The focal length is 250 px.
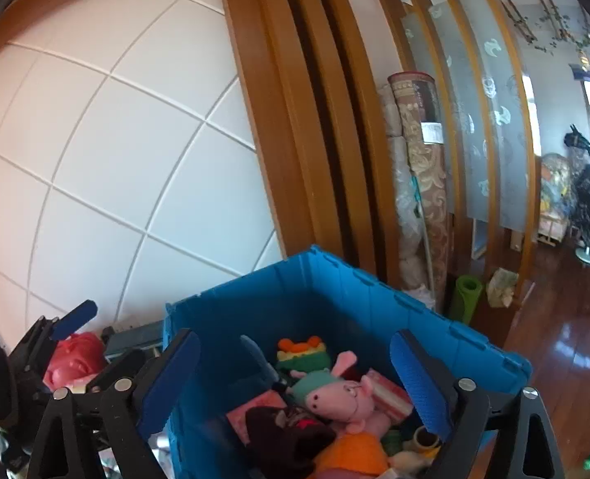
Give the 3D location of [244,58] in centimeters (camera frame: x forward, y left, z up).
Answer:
(64.2, 15.5, 57.3)

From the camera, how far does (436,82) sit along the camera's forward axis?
36.58 inches

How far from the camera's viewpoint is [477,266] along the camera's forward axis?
1.179m

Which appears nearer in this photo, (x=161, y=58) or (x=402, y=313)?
(x=402, y=313)

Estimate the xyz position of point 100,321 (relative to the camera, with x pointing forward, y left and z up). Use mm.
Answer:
(710, 734, -293)

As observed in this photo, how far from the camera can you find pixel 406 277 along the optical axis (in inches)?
42.82

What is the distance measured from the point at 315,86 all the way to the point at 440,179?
2.130 feet

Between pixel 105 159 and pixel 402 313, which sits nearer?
pixel 402 313

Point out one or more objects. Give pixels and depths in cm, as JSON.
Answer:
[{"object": "pink pig plush", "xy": [341, 398], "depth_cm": 30.5}]

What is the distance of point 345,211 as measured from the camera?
0.907 m

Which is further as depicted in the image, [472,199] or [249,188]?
[472,199]

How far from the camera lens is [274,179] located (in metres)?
0.780

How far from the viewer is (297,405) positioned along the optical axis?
0.392m

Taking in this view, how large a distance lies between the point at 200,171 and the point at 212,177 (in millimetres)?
49

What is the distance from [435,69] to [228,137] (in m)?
1.041

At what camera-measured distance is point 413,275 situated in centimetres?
107.4

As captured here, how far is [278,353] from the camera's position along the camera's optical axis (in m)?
0.593

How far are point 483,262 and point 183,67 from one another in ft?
5.552
